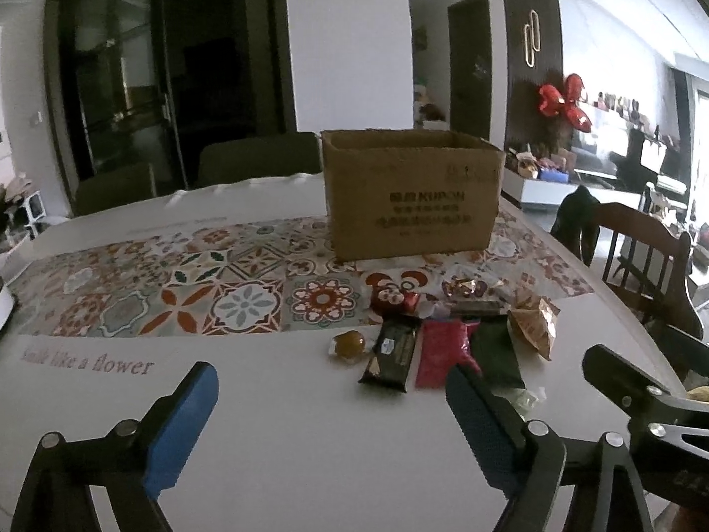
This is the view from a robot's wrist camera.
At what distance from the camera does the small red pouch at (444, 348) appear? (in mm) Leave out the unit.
246

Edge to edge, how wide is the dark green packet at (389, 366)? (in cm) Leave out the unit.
3.5

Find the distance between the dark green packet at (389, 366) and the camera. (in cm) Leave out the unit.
24.8

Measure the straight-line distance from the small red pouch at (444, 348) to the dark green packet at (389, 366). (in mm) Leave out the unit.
50

